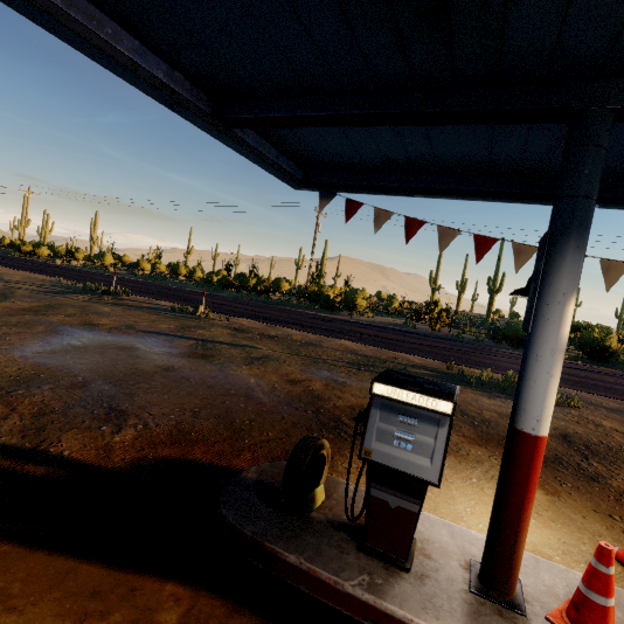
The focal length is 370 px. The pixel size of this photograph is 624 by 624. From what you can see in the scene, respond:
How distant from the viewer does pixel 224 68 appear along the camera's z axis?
3.42 m

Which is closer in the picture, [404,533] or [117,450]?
[404,533]

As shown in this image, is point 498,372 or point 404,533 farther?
point 498,372

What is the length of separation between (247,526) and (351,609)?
1.07 metres

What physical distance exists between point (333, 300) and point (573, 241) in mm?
25739

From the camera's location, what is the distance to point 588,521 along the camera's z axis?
15.7 ft

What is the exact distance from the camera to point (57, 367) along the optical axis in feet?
23.9

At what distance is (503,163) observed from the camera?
4.63 m

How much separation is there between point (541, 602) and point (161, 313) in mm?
14593

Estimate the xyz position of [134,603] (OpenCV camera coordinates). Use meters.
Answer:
(-1.27, 2.08, 2.74)

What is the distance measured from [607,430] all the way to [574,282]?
25.3 ft

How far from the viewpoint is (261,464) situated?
4.55 metres

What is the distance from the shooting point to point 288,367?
32.0 ft

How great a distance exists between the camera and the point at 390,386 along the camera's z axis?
3.14 metres

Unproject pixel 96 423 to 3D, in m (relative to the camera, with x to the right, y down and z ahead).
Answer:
(-3.04, 1.56, 5.29)

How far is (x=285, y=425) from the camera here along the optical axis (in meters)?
6.27

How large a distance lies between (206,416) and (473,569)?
4228 mm

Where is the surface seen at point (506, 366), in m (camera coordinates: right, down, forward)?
(7.35, 2.03, 14.31)

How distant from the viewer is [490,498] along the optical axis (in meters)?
4.97

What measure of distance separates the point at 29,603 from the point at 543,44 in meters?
5.16

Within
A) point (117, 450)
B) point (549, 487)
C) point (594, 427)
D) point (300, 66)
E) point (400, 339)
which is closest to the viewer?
point (300, 66)

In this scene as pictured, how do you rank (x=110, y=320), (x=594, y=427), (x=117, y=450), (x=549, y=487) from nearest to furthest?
(x=117, y=450) < (x=549, y=487) < (x=594, y=427) < (x=110, y=320)

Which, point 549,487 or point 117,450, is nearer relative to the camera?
point 117,450
